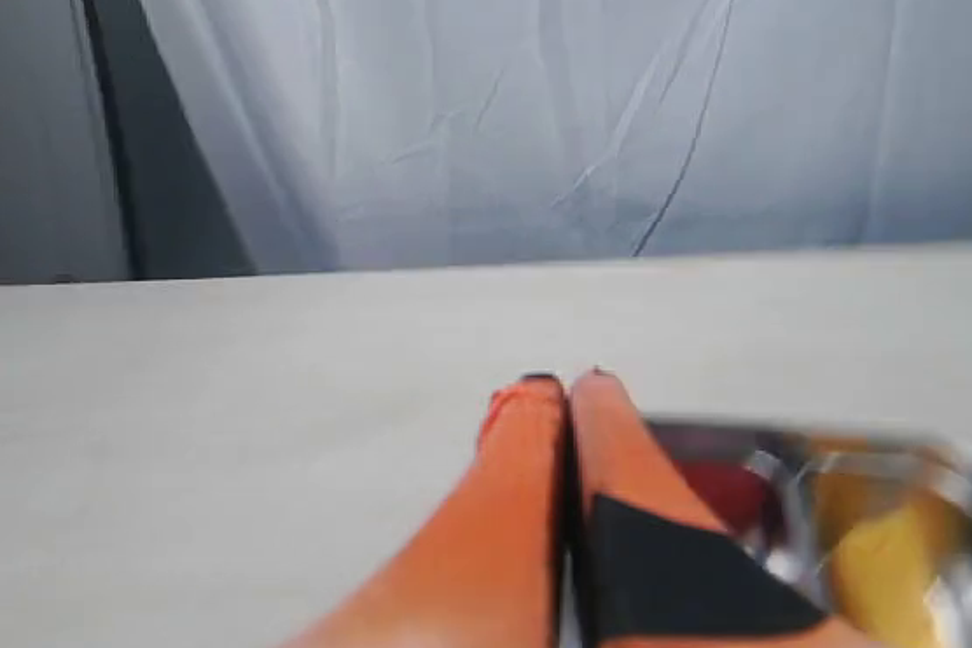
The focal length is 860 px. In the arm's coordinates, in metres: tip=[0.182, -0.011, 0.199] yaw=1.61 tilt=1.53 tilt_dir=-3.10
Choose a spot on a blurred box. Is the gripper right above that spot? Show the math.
Blurred box: at (955, 456)
Spot straight below the gripper: below the image
Gap right in the image ≈ 0.193 m
Gap up in the image ≈ 0.230 m
Image right, in the arm's axes = (cos(yaw), sin(yaw)) = (cos(1.61), sin(1.61)) = (-0.039, 0.999)
Image up, in the arm's axes = (-sin(yaw), cos(yaw)) = (-0.999, -0.039)
Move = gap right × image right + gap up × image up = 0.193 × (-0.039, 0.999) + 0.230 × (-0.999, -0.039) = (-0.237, 0.184) m
Target = tip + move = (0.182, -0.011) + (-0.237, 0.184) = (-0.055, 0.173) m
Length of the move = √((-0.237)² + 0.184²) = 0.300 m
Lined up (within 0.02 m)? 0.300 ≥ 0.02, so no
